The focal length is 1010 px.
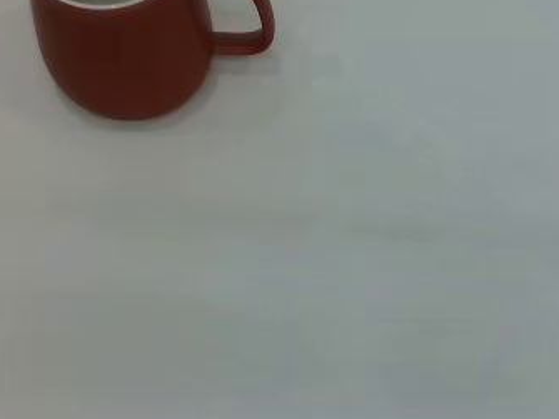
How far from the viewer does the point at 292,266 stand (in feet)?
1.761

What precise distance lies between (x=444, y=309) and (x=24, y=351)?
21.3 cm

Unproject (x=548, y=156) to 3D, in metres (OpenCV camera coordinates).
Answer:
(0.153, -0.031, 0.573)

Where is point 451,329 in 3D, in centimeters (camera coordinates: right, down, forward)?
(8.8, 6.2, 51.4)

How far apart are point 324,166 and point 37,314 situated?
0.569 ft

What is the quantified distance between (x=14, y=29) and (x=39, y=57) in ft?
0.092

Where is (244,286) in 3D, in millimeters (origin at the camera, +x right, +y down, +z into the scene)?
(-18, 40, 531)

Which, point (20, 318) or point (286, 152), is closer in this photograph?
point (20, 318)

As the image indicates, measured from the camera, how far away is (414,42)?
62.2 centimetres

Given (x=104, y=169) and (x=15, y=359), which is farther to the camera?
(x=104, y=169)

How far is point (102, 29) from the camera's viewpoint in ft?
1.706

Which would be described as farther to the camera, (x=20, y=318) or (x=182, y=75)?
(x=182, y=75)

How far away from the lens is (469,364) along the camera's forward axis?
50.2cm

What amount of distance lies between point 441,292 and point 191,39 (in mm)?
191

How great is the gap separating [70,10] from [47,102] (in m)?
0.098

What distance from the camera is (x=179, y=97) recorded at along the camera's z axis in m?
0.581

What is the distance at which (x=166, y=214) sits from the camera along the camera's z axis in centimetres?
55.7

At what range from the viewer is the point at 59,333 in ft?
1.700

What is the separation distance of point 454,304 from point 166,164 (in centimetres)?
17.9

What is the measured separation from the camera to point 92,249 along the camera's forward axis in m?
0.546

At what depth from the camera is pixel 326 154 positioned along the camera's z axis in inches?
22.72
